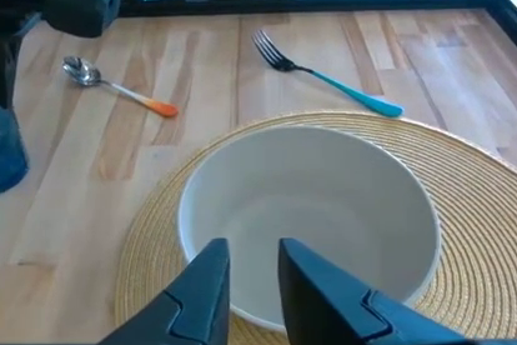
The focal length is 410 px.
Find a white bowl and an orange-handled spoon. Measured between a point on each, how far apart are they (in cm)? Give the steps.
White bowl: pixel (304, 183), depth ≈ 34.1 cm
Orange-handled spoon: pixel (79, 68), depth ≈ 48.3 cm
Gap across the image ≈ 27.7 cm
Depth gap = 48.3 − 34.1 = 14.2 cm
Distance = √(gap across the image² + depth gap²) = √(27.7² + 14.2²) = 31.1 cm
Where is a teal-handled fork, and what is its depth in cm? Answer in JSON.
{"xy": [279, 61], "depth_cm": 49.5}
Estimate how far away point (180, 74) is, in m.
0.499
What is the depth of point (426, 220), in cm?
26.4
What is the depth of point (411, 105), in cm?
43.7
